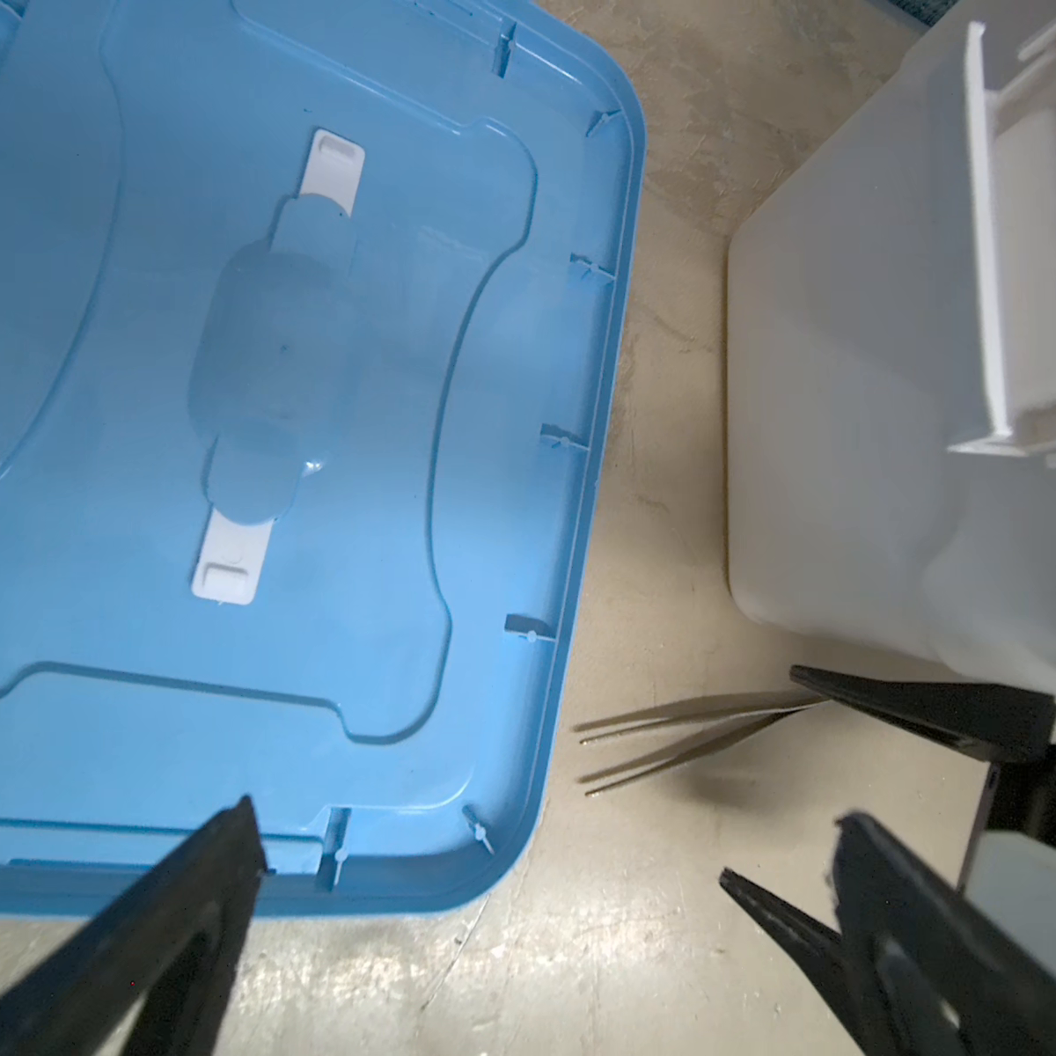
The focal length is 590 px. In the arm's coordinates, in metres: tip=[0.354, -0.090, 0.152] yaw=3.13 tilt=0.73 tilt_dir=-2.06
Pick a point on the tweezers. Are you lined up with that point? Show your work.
Tweezers: pixel (730, 724)
Spot straight below the gripper: (398, 720)
Gap right in the picture ≈ 0.155 m
Gap up in the picture ≈ -0.012 m
Picture right, in the arm's axes = (cos(yaw), sin(yaw)) = (cos(3.13), sin(3.13)) = (-1.000, 0.012)
Picture up, in the arm's axes = (-sin(yaw), cos(yaw)) = (-0.012, -1.000)
Move = gap right × picture right + gap up × picture up = 0.155 × (-1.000, 0.012) + (-0.012) × (-0.012, -1.000) = (-0.155, 0.014) m
New position = tip + move = (0.354, -0.090) + (-0.155, 0.014) = (0.199, -0.076) m
Length of the move = √((-0.155)² + 0.014²) = 0.156 m
Lined up (within 0.02 m)? 0.156 ≥ 0.02, so no
